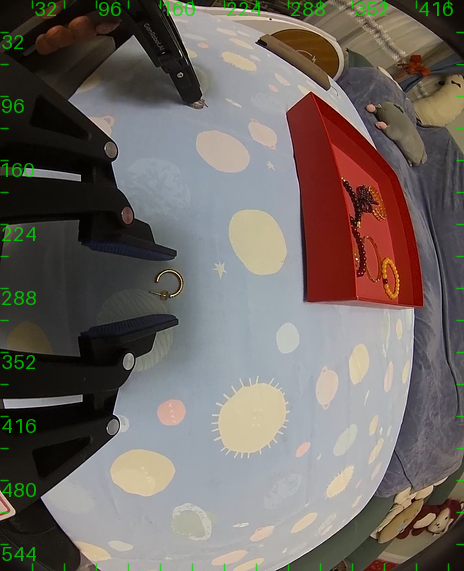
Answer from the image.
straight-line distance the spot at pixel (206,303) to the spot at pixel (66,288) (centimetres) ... 8.8
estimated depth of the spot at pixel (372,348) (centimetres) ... 22.6
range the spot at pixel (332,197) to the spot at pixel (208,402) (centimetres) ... 17.9
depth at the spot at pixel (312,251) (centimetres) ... 17.3
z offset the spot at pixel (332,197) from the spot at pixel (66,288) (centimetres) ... 5.0
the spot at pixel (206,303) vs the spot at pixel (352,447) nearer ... spot at pixel (206,303)
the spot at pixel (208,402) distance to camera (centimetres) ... 13.3
